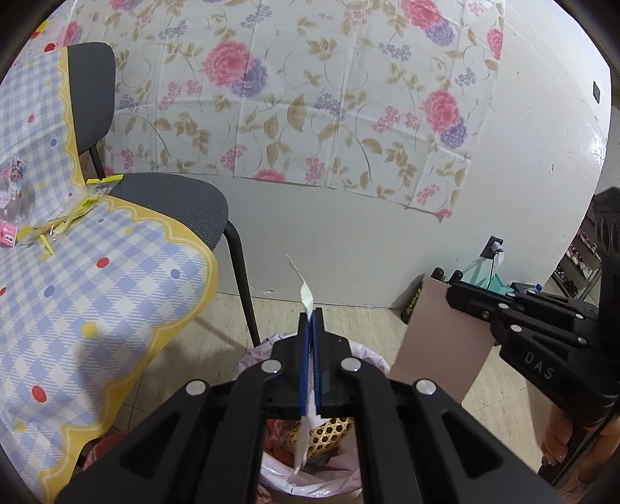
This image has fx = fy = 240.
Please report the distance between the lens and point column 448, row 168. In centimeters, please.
Approximately 51.9 centimeters
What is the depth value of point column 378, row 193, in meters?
Approximately 0.567 meters
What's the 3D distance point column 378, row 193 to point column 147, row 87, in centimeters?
Approximately 64.4 centimeters
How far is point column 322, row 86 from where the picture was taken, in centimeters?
Approximately 40.3 centimeters
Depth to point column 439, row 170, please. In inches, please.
Approximately 20.6 inches
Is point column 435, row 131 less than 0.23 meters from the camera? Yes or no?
No
